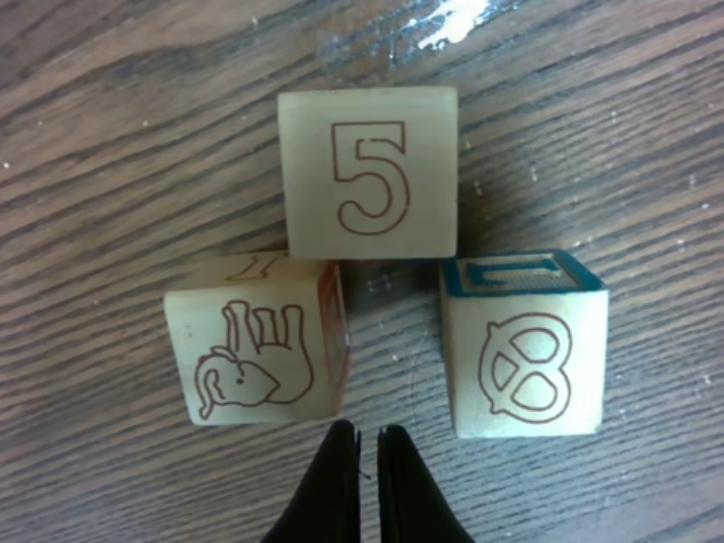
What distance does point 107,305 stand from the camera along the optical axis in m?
0.130

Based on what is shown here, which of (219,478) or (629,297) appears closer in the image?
(629,297)

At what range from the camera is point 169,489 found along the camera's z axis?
14.6cm

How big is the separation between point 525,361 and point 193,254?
8.2 cm

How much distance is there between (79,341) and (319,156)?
0.093m

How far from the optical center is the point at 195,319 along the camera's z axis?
0.312 ft

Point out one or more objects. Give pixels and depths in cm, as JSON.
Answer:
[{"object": "elephant cube", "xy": [254, 362], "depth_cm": 9.7}, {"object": "pretzel cube", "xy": [525, 359], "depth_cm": 9.1}]

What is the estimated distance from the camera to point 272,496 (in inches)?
5.63

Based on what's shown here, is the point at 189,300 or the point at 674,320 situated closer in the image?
the point at 189,300

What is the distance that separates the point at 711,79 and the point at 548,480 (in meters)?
0.107

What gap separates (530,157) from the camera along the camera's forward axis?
0.358 feet

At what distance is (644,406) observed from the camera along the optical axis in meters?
0.124

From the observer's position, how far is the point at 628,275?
114mm

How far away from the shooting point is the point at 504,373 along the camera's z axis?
0.302 feet

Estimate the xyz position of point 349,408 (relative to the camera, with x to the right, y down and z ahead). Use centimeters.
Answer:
(-0.3, 3.7, 13.2)

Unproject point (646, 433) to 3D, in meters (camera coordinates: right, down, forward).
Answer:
(0.075, 0.043, 0.126)

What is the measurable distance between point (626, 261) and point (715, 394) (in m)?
0.044

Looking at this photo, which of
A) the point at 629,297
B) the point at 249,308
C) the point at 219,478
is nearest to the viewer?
the point at 249,308
